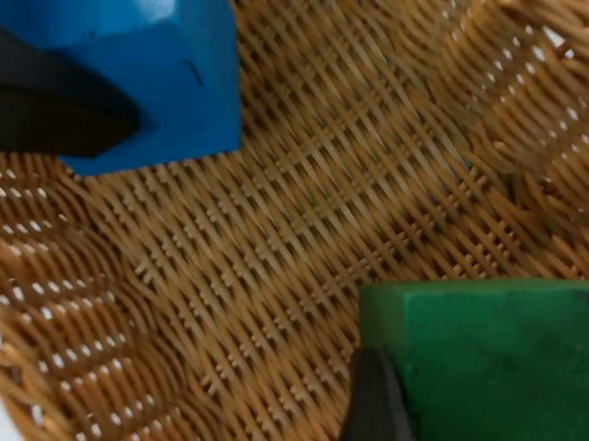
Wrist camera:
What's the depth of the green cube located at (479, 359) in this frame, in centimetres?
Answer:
10 centimetres
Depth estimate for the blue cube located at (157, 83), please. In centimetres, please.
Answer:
13 centimetres
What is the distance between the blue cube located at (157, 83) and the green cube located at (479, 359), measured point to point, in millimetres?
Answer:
89 millimetres
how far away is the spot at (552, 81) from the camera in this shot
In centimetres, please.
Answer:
16 centimetres
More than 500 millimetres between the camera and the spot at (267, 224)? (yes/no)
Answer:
No
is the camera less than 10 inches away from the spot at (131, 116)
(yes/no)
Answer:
Yes
